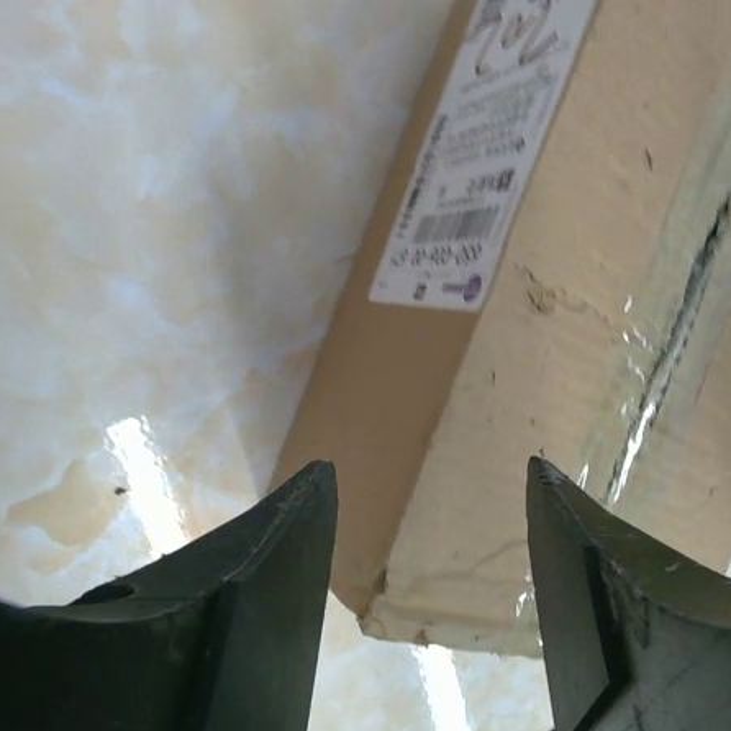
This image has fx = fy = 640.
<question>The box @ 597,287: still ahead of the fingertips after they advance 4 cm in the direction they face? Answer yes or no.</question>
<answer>yes</answer>
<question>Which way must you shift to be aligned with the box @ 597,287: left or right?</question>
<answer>right</answer>
